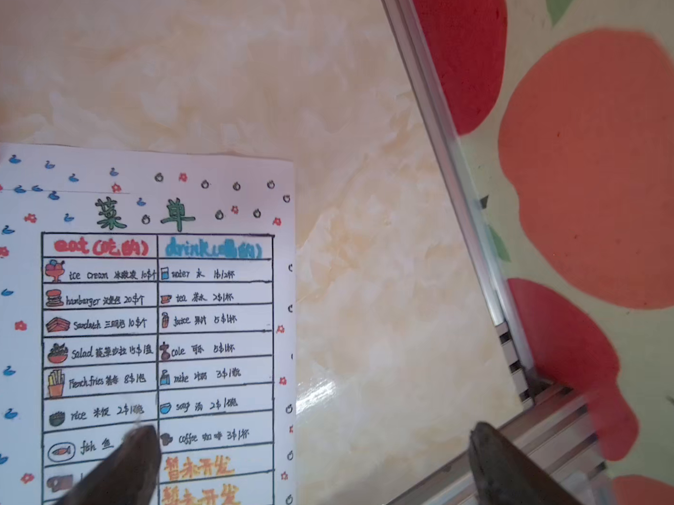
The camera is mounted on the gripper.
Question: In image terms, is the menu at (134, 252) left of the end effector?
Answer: Yes

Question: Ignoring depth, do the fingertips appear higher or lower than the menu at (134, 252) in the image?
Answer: Lower

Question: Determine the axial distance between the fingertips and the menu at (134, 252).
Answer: Approx. 0.144 m

